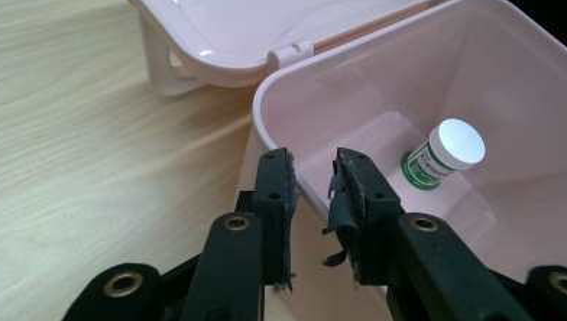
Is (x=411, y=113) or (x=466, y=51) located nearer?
(x=466, y=51)

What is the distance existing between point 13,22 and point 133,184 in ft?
0.591

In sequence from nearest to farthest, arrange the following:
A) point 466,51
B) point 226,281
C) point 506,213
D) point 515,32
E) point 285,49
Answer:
point 226,281
point 285,49
point 515,32
point 466,51
point 506,213

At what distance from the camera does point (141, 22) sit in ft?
0.537

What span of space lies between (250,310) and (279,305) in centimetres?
17.0

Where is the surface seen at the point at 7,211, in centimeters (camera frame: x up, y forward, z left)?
(-3.2, 19.3, 16.9)

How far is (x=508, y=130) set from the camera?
0.804 feet

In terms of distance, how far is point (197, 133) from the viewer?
251 mm

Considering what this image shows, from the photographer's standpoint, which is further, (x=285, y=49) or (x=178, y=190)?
(x=178, y=190)

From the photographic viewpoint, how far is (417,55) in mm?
224

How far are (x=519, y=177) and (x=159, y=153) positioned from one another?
0.288m

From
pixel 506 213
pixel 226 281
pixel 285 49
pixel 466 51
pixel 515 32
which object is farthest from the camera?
pixel 506 213

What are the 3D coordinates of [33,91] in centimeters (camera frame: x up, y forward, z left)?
(5.1, 23.4, 18.6)

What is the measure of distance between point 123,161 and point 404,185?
9.03 inches

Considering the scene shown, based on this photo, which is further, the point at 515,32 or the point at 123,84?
the point at 123,84

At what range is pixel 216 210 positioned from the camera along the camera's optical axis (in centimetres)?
22.5

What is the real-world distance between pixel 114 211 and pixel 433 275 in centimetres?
20.6

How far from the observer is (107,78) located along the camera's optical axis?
0.254 meters

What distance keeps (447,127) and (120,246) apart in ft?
0.810

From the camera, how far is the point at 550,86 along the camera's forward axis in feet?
0.696

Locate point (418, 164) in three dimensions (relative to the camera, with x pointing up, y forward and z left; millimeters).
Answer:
(-3, 264, -115)

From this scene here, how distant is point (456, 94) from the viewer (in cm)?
26.4

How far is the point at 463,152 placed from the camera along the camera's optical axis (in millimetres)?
233
